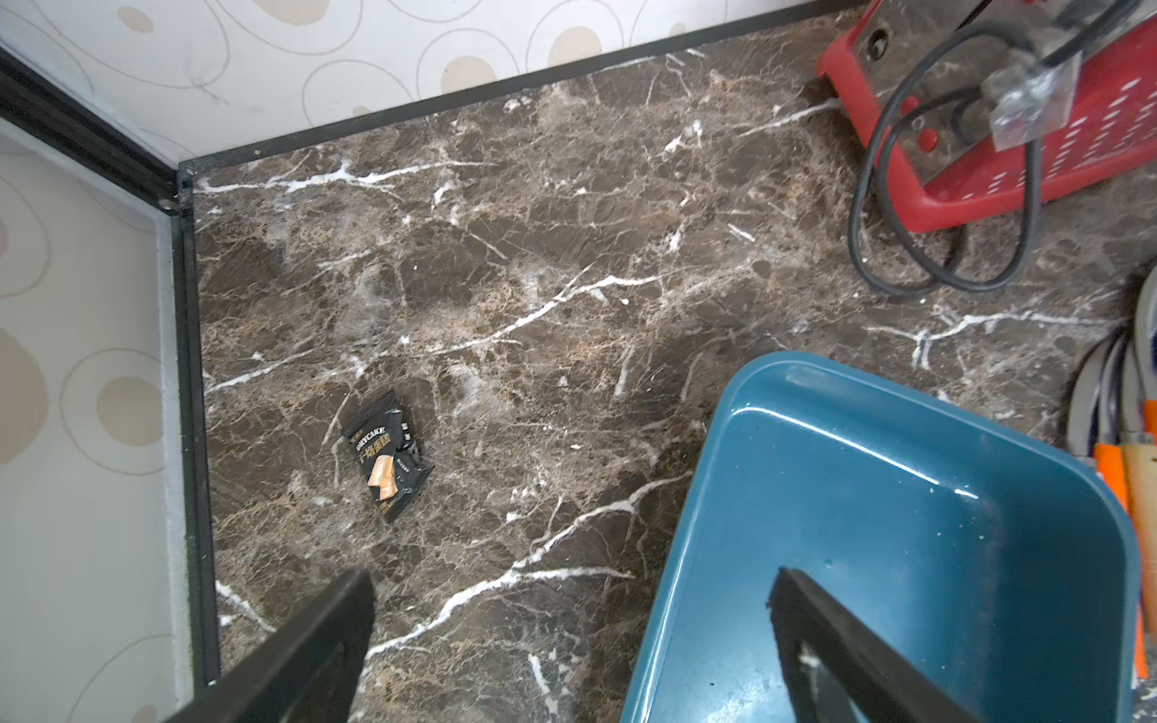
Seen from the camera, the small black snack packet at <379, 435> lies at a depth of 30.2 centimetres.
The true length of the small black snack packet at <379, 435>, not its pixel size, is 7.7 centimetres.
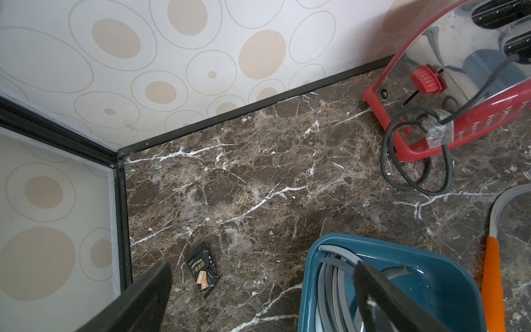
Seen from the camera, the small black snack packet at <200, 262> lies at a depth of 35.0 centimetres.
